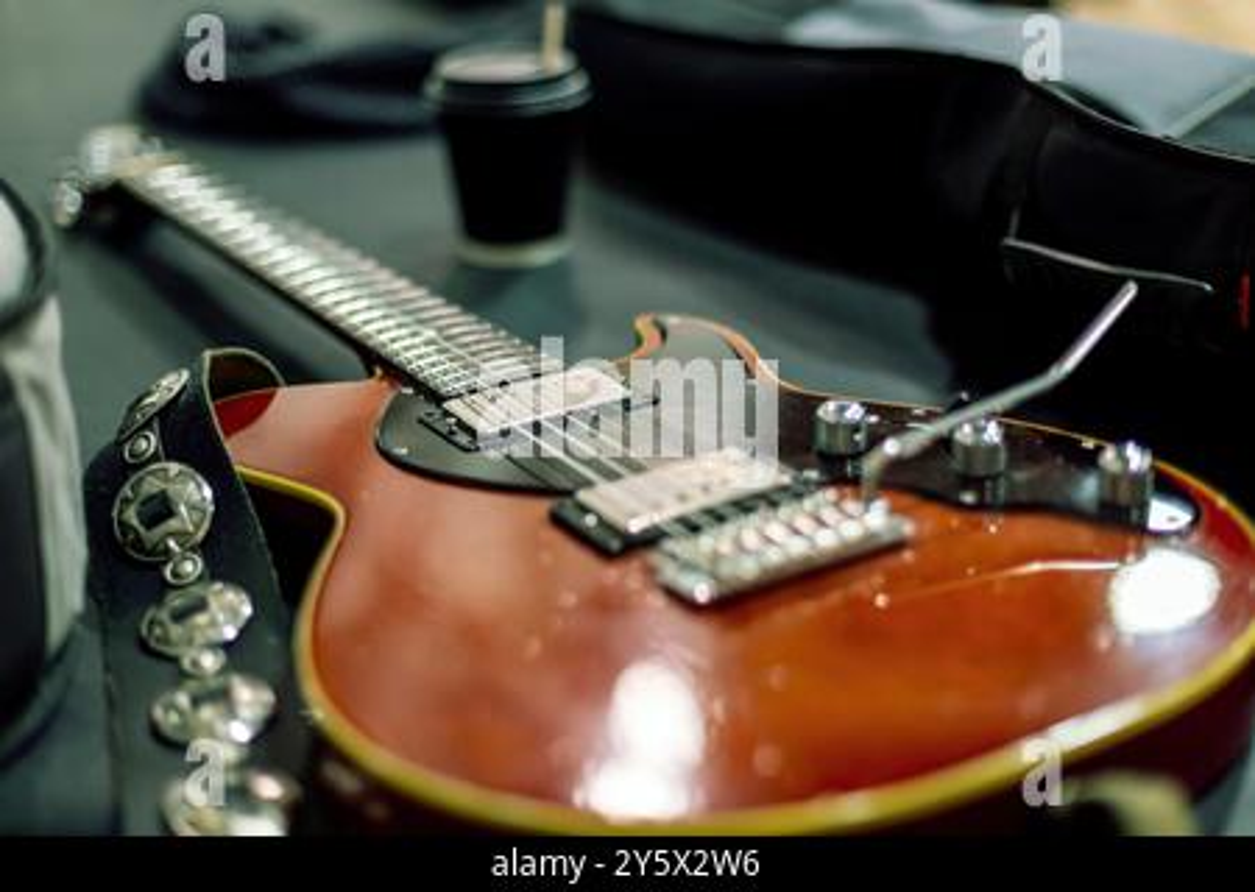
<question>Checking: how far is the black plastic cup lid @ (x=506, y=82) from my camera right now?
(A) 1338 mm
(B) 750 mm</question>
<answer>(A) 1338 mm</answer>
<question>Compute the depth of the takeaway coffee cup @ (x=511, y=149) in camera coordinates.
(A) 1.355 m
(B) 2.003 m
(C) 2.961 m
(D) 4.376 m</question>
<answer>(A) 1.355 m</answer>
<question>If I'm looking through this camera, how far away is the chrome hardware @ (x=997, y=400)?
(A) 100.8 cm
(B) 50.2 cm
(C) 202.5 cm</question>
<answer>(A) 100.8 cm</answer>
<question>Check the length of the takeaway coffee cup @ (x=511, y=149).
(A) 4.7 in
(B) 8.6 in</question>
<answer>(A) 4.7 in</answer>
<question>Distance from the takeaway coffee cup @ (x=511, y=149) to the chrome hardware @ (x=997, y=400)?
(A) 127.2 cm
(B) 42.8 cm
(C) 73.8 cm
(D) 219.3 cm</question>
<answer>(B) 42.8 cm</answer>
